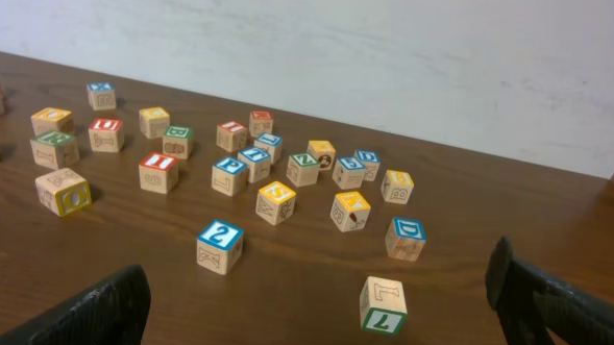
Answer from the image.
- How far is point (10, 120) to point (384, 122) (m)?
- 0.546 m
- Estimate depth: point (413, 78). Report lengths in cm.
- 56.4 cm
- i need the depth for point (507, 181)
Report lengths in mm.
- 549 mm
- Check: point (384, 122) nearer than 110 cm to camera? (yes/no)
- Yes
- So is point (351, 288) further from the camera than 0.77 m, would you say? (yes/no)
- No
